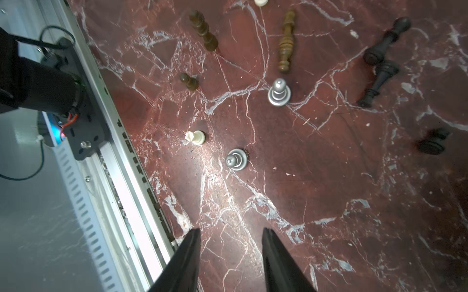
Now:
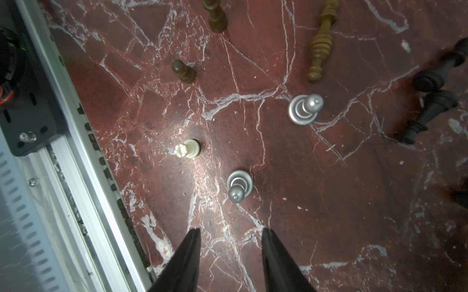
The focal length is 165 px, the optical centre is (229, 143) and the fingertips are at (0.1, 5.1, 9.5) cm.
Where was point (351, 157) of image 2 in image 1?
[324, 126]
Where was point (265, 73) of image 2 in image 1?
[248, 73]
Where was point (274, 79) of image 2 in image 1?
[256, 76]
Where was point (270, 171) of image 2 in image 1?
[260, 147]
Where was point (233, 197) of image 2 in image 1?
[231, 171]
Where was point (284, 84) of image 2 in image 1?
[263, 79]
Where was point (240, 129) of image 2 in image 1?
[234, 117]
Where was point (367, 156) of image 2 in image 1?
[337, 123]
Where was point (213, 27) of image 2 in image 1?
[207, 47]
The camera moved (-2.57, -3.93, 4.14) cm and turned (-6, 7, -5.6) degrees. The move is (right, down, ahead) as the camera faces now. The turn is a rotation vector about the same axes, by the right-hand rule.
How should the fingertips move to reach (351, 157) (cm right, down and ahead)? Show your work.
Same point in image 1: (324, 126)
Lens distortion: small
Without the rotation = (324, 126) rotated by (6, -7, 5.6) degrees = (302, 118)
Disparity in x = 302 - 351 = -49 px
Pixels from centre = 302 - 229 = 73 px
Depth = (focal length * move right - pixels from centre * move ahead) / disparity = (165 * (-2.57) - 73 * 4.14) / (-49) = (-424.05 - 302.22) / (-49) = -726.27 / (-49) = 14.8 cm
Right of the camera: about 11.0 cm
Down from the camera: about 1.1 cm
Offset = (right, down, depth) - fingertips = (11.0, 1.1, 14.8) - (0.1, 5.1, 9.5) = (10.9, -4.0, 5.3) cm
Between the fingers? no
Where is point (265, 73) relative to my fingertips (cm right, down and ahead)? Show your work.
Same point in image 1: (248, 73)
Lens distortion: small
Without the rotation = (248, 73) rotated by (6, -7, 5.6) degrees = (236, 54)
Disparity in x = 236 - 265 = -29 px
Pixels from centre = 236 - 229 = 7 px
Depth = (focal length * move right - pixels from centre * move ahead) / disparity = (165 * (-2.57) - 7 * 4.14) / (-29) = (-424.05 - 28.98) / (-29) = -453.03 / (-29) = 15.6 cm
Right of the camera: about 3.4 cm
Down from the camera: about -6.2 cm
Offset = (right, down, depth) - fingertips = (3.4, -6.2, 15.6) - (0.1, 5.1, 9.5) = (3.3, -11.3, 6.1) cm
Between the fingers? no
